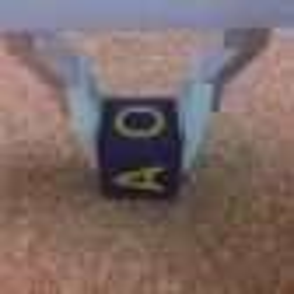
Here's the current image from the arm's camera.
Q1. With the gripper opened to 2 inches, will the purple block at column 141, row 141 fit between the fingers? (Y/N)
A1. Y

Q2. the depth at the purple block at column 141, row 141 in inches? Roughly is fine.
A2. The camera's distance to the purple block at column 141, row 141 comes out to 6 inches.

